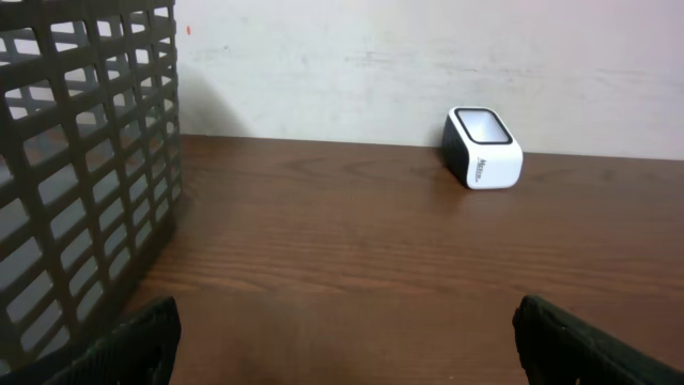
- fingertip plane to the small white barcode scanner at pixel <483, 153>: 38 centimetres
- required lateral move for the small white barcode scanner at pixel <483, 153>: right
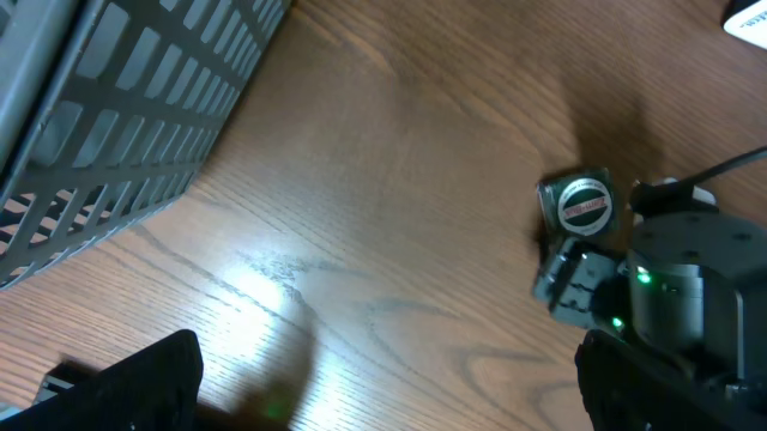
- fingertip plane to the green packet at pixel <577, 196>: 25 centimetres
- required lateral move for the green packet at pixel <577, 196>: right
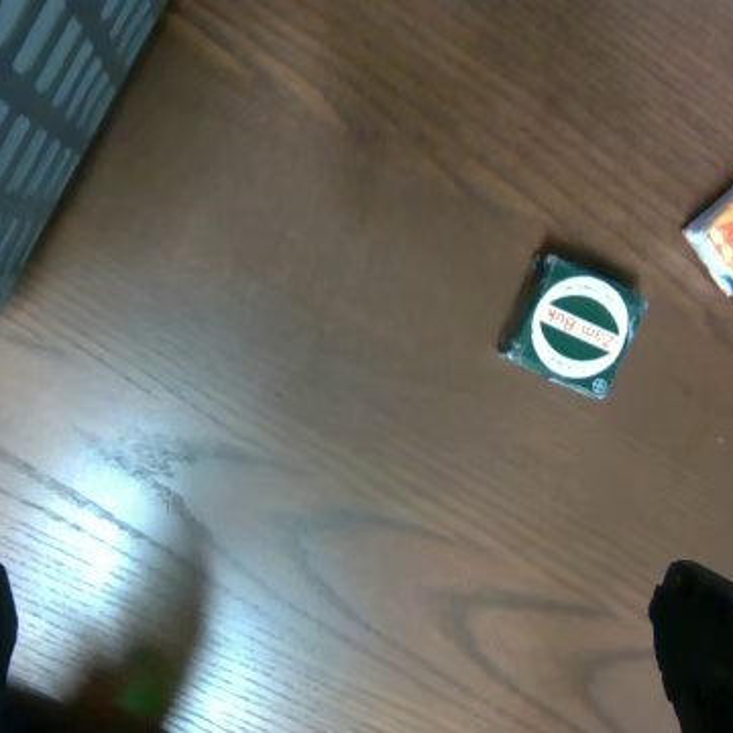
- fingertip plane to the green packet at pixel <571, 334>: 26 centimetres
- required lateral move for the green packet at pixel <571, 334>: right
